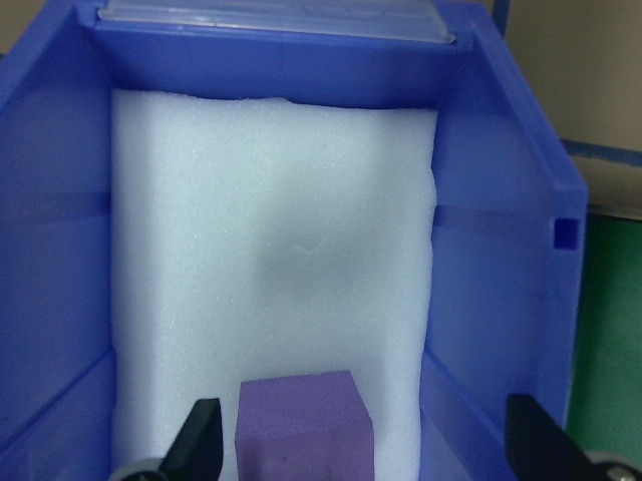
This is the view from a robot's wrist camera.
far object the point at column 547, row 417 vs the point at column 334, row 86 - the point at column 334, row 86
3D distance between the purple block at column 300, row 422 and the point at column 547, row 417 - 0.12 m
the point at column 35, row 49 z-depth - 0.17 m
